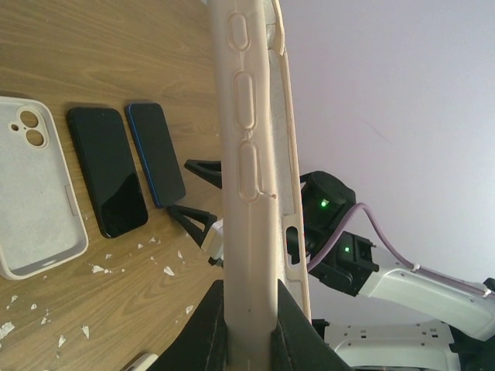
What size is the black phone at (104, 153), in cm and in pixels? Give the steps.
Real span ≈ 14.5 cm
Edge pixels: (90, 108), (128, 231)
Span in the image = √((128 − 90)² + (231 − 108)²) = 129 px
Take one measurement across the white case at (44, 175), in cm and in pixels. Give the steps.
Real span ≈ 15.3 cm
Edge pixels: (44, 105), (44, 270)
Span in the image = 270 − 105 = 165 px
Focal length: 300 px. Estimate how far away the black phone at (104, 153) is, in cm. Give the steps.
Depth = focal length × real span ÷ span in the image = 300 × 14.5 ÷ 129 = 33.7 cm
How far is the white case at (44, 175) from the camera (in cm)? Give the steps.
Depth = focal length × real span ÷ span in the image = 300 × 15.3 ÷ 165 = 27.8 cm
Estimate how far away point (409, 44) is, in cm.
66.1
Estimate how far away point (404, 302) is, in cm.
42.1
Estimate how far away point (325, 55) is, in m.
0.723
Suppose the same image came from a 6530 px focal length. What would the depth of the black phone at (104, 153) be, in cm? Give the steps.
Depth = focal length × real span ÷ span in the image = 6530 × 14.5 ÷ 129 = 734.0 cm
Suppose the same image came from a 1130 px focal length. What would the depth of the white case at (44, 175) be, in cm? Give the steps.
Depth = focal length × real span ÷ span in the image = 1130 × 15.3 ÷ 165 = 104.8 cm
